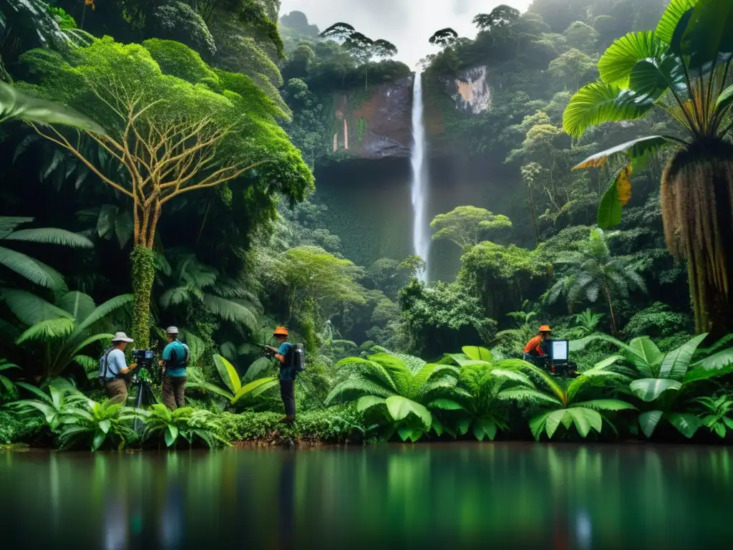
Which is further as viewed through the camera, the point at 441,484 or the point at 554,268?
the point at 554,268

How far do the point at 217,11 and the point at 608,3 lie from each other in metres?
27.1

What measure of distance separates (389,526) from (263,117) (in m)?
12.6

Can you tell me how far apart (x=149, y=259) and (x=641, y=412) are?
9.71 metres

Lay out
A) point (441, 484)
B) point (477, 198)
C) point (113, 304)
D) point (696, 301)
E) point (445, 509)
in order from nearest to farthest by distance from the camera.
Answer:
point (445, 509) → point (441, 484) → point (696, 301) → point (113, 304) → point (477, 198)

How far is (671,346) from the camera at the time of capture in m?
13.9

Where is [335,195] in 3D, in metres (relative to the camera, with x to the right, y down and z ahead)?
(-2.20, -5.64, 40.50)

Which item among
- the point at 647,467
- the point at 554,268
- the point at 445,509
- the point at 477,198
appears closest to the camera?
the point at 445,509

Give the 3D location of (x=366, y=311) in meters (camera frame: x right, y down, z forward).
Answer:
(-0.02, 2.22, 34.47)

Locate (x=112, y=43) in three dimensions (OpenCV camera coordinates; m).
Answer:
(-5.22, -4.75, 11.76)

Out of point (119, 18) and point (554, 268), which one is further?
point (554, 268)

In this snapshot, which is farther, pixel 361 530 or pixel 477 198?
pixel 477 198

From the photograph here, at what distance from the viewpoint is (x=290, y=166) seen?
14.0 meters

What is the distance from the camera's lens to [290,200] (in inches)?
589

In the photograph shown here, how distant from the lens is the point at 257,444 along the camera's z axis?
7195 mm

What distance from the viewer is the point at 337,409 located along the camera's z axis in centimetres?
795

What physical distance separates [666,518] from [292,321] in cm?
1727

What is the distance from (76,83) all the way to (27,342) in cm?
532

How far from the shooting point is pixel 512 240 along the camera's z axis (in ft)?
102

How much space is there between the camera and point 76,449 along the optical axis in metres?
6.28

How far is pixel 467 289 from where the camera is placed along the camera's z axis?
21.7 m

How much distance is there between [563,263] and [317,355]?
920cm

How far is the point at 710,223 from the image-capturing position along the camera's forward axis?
8.96m
